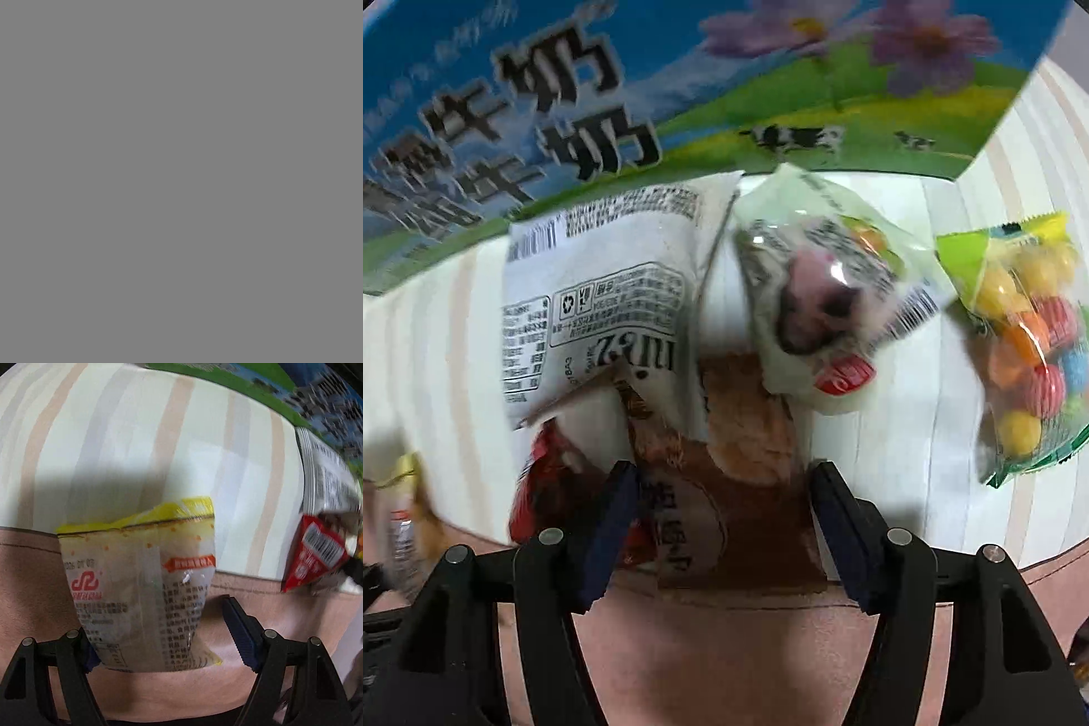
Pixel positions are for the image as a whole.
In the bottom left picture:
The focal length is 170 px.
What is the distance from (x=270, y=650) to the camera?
56mm

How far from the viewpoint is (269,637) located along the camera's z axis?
0.215 ft

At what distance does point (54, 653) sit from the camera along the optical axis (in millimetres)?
51

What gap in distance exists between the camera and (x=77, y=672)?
4.3 cm

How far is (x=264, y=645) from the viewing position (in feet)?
0.208
